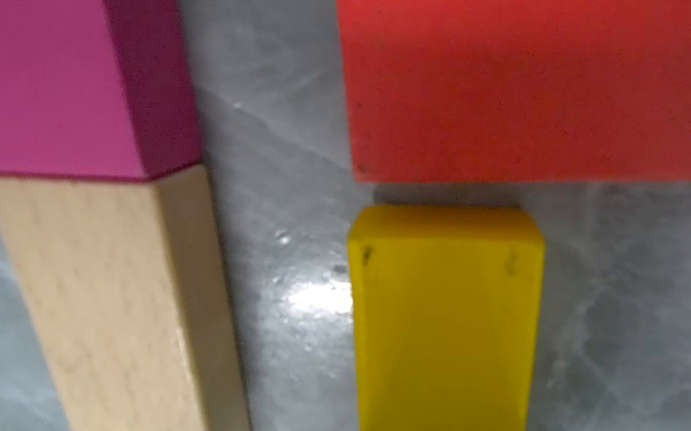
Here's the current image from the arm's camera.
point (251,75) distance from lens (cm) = 7.6
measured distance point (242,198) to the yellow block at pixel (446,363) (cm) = 4.7
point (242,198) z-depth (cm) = 8.3
